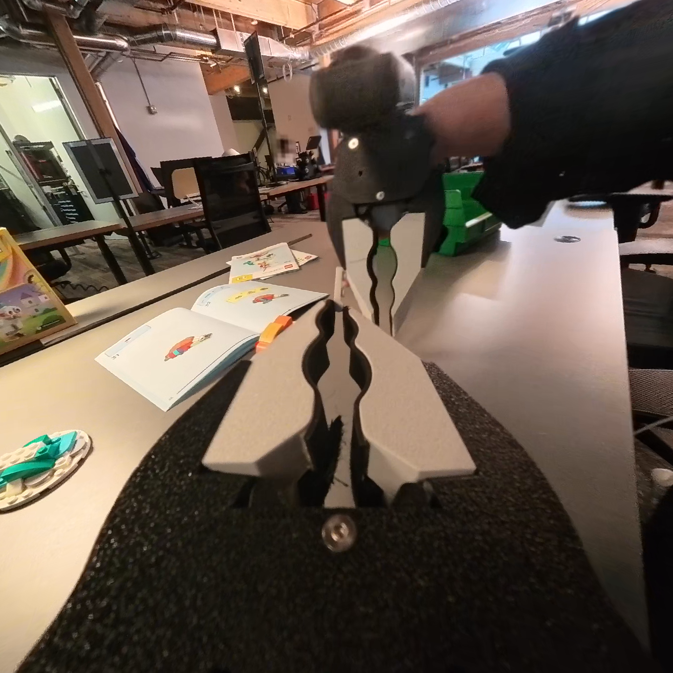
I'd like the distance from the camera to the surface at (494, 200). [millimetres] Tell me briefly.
The depth of the surface at (494, 200) is 266 millimetres.
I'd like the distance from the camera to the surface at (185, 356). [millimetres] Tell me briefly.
The depth of the surface at (185, 356) is 302 millimetres.
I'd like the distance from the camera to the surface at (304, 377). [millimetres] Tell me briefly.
The depth of the surface at (304, 377) is 89 millimetres.
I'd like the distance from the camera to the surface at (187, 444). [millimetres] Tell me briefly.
The depth of the surface at (187, 444) is 69 millimetres.
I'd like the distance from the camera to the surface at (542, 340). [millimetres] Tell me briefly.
The depth of the surface at (542, 340) is 265 millimetres.
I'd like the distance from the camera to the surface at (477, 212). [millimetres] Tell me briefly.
The depth of the surface at (477, 212) is 573 millimetres.
